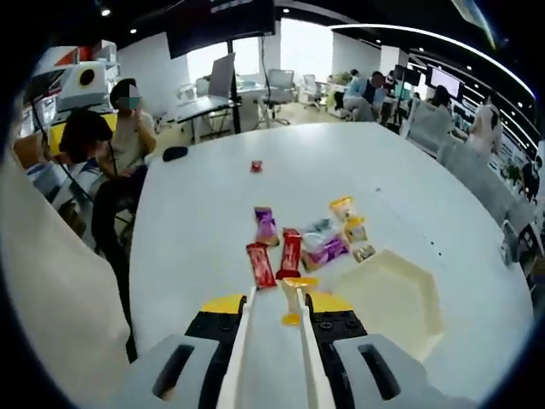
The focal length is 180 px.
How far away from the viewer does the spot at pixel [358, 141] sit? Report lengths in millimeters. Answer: 634 millimeters
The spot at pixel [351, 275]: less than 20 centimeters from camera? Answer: No
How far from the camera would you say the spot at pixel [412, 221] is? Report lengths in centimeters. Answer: 33.6 centimeters
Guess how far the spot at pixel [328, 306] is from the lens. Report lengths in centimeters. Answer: 8.4 centimeters
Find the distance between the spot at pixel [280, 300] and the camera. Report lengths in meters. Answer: 0.235 meters
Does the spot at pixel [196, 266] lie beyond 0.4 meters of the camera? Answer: No
